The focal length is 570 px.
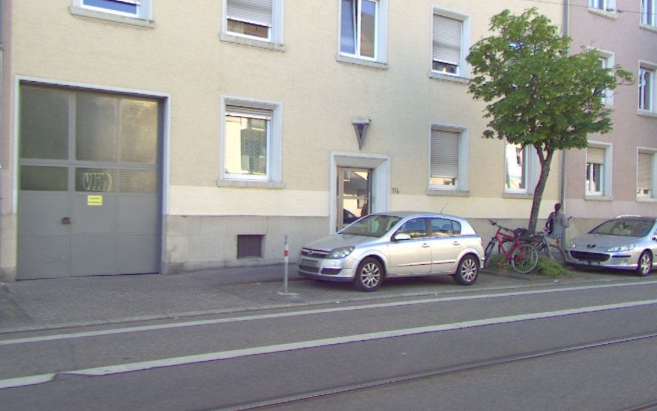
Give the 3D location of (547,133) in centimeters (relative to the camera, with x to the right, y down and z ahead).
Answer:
(519, -165, 1467)

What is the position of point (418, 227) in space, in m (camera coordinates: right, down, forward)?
(1.98, 0.47, 13.35)

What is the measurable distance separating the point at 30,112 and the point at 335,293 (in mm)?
6747

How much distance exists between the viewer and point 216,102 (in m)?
12.7

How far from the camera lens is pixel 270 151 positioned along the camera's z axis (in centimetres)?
1375

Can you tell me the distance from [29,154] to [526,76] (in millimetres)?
11401

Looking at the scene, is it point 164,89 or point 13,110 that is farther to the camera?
point 164,89

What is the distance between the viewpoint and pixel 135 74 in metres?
11.6

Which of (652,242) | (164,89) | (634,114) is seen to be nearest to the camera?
(164,89)

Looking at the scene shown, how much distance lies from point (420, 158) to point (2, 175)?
10.9 m

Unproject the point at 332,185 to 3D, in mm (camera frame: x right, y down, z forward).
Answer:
(57, -488, 14899)

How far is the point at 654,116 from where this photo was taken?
80.3ft

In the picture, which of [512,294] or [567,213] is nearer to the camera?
[512,294]

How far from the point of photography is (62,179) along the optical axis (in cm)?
1096

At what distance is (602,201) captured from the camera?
22275 mm

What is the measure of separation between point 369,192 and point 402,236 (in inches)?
178

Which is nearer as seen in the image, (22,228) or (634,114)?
(22,228)

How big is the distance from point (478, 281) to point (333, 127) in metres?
5.09

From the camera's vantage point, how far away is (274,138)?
45.1 ft

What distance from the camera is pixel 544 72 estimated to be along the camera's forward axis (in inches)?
508

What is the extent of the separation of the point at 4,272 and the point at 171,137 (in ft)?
13.9

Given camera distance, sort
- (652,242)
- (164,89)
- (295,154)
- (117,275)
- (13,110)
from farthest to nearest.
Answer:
(652,242) > (295,154) > (164,89) > (117,275) > (13,110)

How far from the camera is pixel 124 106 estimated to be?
14067mm
